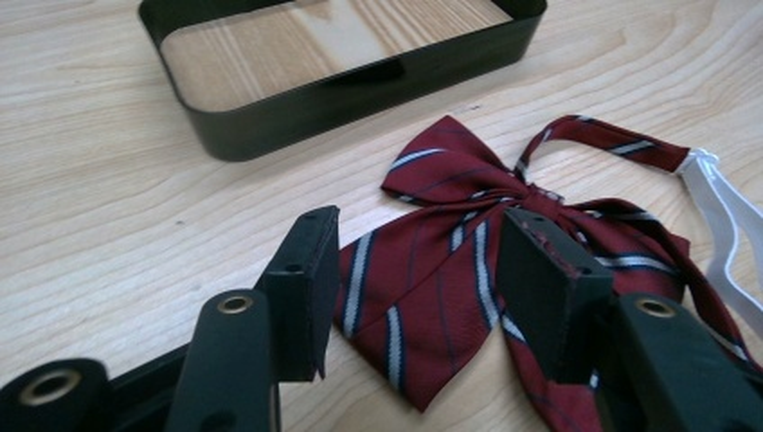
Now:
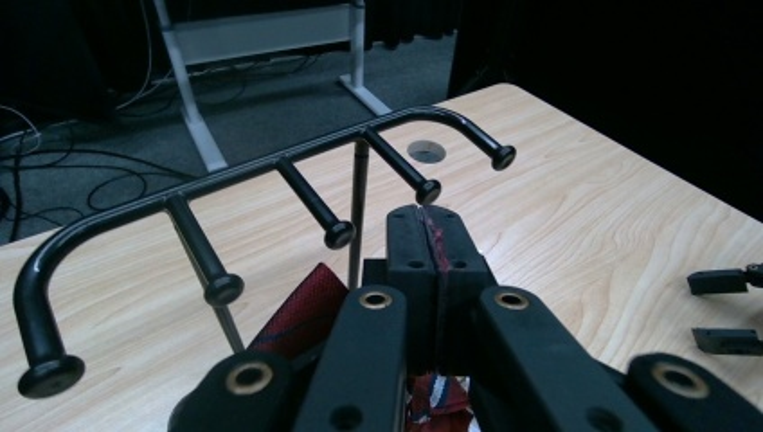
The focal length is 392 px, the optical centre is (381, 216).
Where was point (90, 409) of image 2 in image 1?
[58, 26]
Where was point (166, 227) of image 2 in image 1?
out of view
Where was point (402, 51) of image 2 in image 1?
out of view
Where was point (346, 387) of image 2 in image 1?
on the gripper
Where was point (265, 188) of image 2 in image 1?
out of view
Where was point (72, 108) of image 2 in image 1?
out of view
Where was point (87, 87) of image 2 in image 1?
out of view
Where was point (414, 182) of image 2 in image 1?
moved
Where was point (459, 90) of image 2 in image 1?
out of view
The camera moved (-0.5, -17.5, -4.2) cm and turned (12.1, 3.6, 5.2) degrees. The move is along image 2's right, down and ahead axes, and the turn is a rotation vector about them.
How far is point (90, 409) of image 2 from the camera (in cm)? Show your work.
Same point in image 1: (58, 26)
Lens distortion: small
With the camera's turn undone = (58, 26) rotated by (-12.1, -3.6, -5.2) degrees = (27, 142)
Parallax in y = 142 - 409 = -267 px
Pixels from centre = 142 - 216 = -74 px
Depth = (focal length * move down - pixels from centre * move ahead) / parallax = (392 * (-17.5) - (-74) * (-4.2)) / (-267) = (-6860 - 310.8) / (-267) = -7170.8 / (-267) = 26.9 cm
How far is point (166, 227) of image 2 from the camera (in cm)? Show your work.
Same point in image 1: out of view, so can't triangulate
Estimated depth: about 38.1 cm
